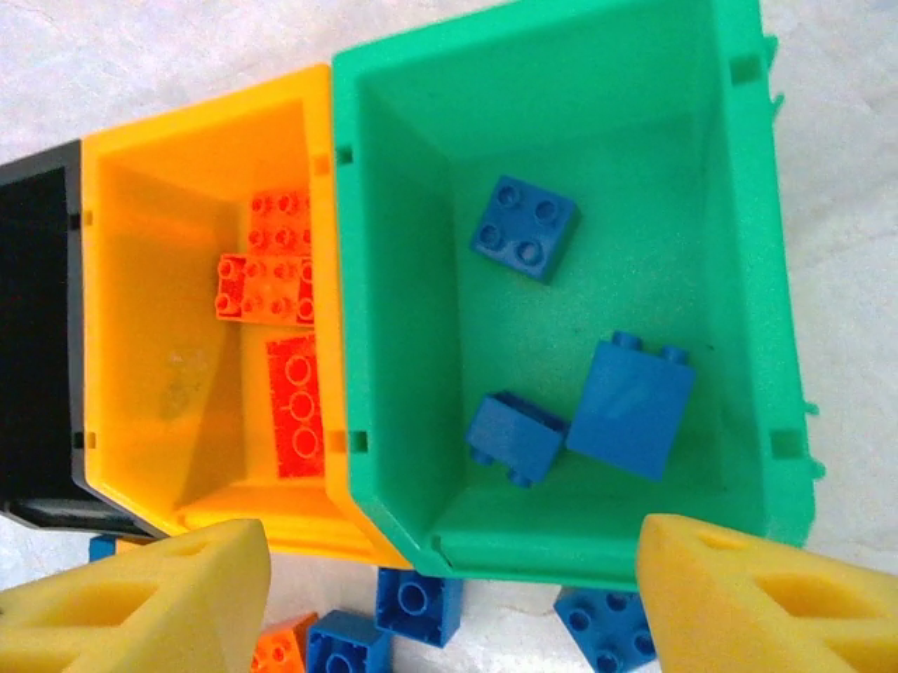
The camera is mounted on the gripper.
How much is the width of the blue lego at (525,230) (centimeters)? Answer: The true width of the blue lego at (525,230) is 3.4 centimeters.
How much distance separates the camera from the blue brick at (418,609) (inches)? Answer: Seen from the camera, the blue brick at (418,609) lies at a depth of 8.8 inches.
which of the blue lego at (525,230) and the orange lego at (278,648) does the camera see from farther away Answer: From the camera's viewpoint, the farther of the blue lego at (525,230) and the orange lego at (278,648) is the orange lego.
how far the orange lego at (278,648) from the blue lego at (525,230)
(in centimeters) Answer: From the orange lego at (278,648) to the blue lego at (525,230) it is 21.5 centimeters.
